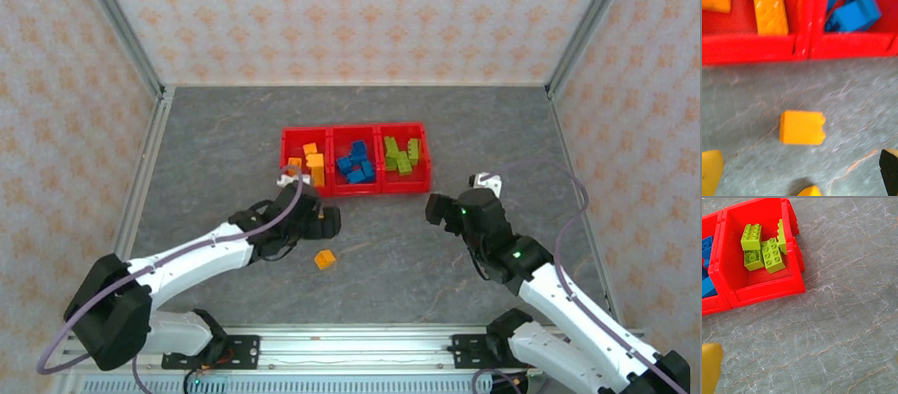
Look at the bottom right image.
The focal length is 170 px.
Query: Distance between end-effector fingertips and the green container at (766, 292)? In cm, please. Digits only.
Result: 18.2
